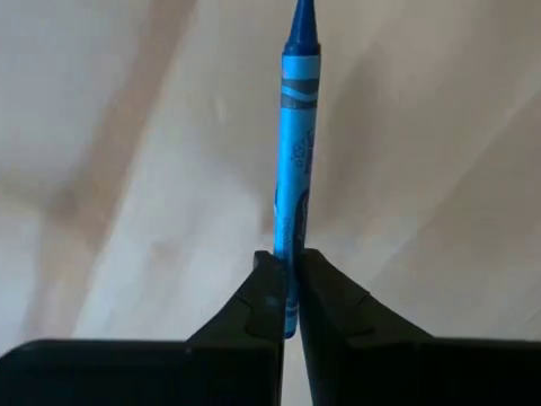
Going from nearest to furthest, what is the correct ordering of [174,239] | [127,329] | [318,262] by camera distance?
1. [318,262]
2. [174,239]
3. [127,329]

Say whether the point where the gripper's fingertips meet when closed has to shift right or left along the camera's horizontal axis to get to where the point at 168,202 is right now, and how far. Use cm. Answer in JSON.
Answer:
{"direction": "left", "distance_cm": 3.8}

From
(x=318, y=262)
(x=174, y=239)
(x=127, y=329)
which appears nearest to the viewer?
(x=318, y=262)

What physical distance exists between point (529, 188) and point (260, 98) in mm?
82

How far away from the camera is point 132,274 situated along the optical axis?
12.9 centimetres

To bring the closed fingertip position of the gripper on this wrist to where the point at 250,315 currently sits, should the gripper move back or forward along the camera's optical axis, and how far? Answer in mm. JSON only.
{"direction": "back", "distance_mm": 44}

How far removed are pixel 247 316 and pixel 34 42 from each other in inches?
3.55

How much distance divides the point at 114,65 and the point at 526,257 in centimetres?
13.7

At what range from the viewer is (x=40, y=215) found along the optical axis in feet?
0.391

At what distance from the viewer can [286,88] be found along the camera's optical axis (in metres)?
0.083

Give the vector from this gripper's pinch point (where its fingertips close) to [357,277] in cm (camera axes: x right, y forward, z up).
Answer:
(2.4, 1.6, -0.6)

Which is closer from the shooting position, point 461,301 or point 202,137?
point 202,137

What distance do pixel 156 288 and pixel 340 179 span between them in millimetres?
77

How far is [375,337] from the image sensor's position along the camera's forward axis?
0.059m

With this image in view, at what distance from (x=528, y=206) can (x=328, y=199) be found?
0.194 ft

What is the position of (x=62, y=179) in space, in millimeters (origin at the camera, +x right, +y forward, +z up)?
(-66, 112, 7)

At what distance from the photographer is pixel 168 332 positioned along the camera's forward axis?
14.3 centimetres

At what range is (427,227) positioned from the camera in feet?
0.378

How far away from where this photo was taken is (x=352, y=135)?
0.102m

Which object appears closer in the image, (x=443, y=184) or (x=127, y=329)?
(x=443, y=184)

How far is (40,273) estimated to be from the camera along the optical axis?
0.430ft

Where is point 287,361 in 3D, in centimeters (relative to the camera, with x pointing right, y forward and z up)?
(0.7, 14.8, -6.4)

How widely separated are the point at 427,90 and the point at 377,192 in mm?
31

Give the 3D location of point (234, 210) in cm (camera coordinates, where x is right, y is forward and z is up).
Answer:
(-1.1, 11.5, -0.2)

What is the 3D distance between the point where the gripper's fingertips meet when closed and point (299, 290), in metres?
0.022

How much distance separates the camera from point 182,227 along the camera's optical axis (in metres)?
0.119
